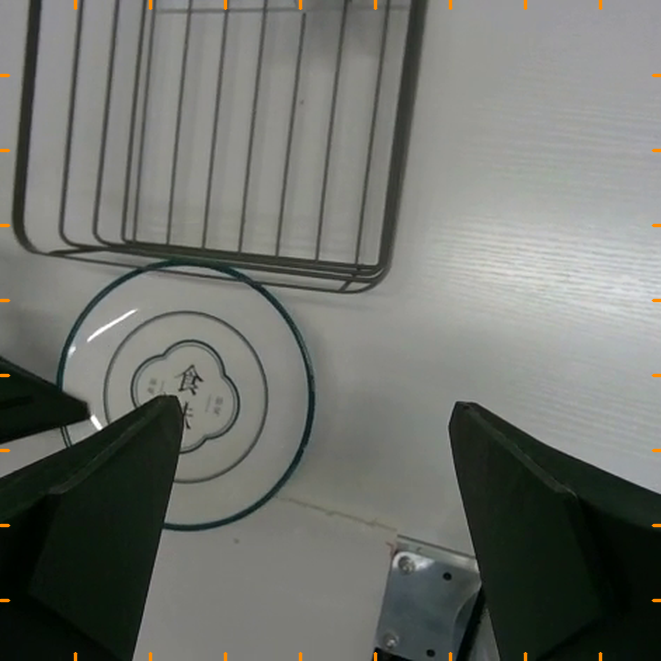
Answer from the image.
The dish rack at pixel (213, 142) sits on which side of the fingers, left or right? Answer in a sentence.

The side of the gripper that the dish rack at pixel (213, 142) is on is the left.

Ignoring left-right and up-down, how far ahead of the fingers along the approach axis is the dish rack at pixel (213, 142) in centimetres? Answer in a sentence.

The fingertips would draw even with the dish rack at pixel (213, 142) after a forward move of 31.3 centimeters.

